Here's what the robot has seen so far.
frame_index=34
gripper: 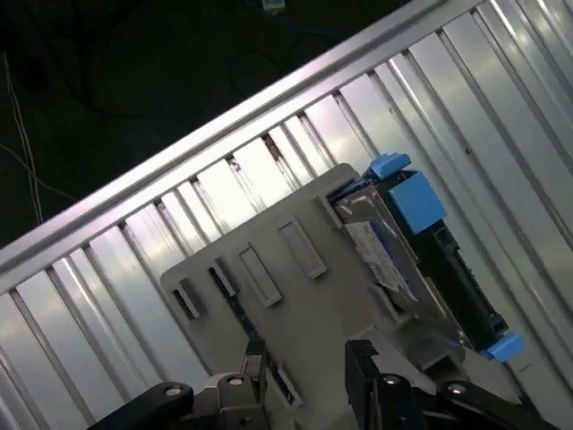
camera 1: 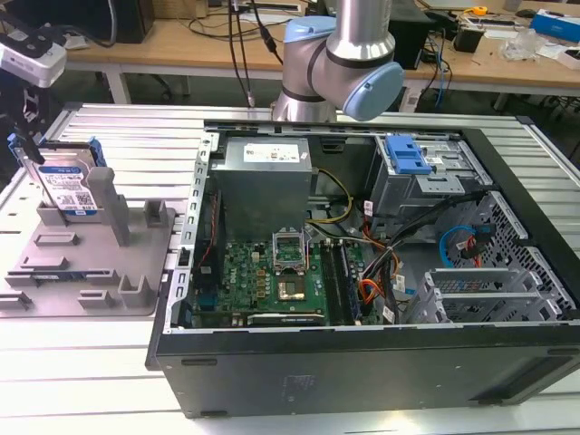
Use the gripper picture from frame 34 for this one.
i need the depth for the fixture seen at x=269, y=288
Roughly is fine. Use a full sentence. The fixture seen at x=269, y=288 has a depth from the camera of 32 cm.
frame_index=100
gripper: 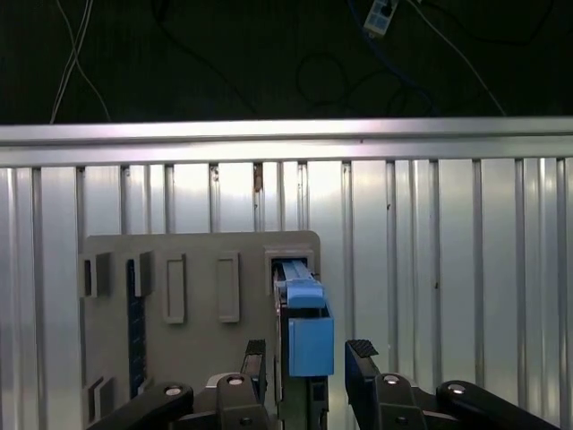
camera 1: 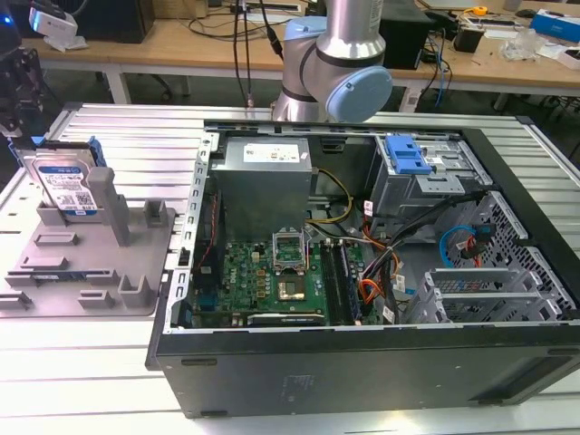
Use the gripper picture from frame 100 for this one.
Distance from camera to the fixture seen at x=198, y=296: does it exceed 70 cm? no
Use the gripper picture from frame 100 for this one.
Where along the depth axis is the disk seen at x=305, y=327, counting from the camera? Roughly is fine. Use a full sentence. The disk seen at x=305, y=327 lies at roughly 16 cm from the camera.
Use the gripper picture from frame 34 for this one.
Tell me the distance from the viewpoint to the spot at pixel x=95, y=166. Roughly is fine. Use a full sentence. From the lens, the spot at pixel x=95, y=166 is about 117 cm away.
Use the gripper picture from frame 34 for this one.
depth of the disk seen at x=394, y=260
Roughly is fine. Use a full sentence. The photo places the disk seen at x=394, y=260 at a depth of 22 cm.
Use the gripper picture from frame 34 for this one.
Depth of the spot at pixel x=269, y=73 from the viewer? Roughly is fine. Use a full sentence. The spot at pixel x=269, y=73 sits 118 cm from the camera.
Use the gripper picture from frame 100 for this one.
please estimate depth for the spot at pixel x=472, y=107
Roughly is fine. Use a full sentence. The camera is separated from the spot at pixel x=472, y=107 by 117 cm.
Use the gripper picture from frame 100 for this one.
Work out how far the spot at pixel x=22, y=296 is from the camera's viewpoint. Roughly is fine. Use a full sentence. The estimated depth of the spot at pixel x=22, y=296 from the camera is 32 cm.
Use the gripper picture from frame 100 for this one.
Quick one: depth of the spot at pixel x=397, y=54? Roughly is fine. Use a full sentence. As far as I can tell, the spot at pixel x=397, y=54 is 116 cm from the camera.
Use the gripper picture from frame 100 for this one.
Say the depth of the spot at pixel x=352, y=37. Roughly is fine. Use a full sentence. The estimated depth of the spot at pixel x=352, y=37 from the camera is 115 cm.
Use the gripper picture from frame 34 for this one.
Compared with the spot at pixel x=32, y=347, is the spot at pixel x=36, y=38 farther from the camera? yes
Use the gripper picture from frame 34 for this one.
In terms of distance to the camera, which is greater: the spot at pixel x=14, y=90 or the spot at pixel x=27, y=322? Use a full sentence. Given the spot at pixel x=14, y=90 and the spot at pixel x=27, y=322, the farther one from the lens is the spot at pixel x=14, y=90.
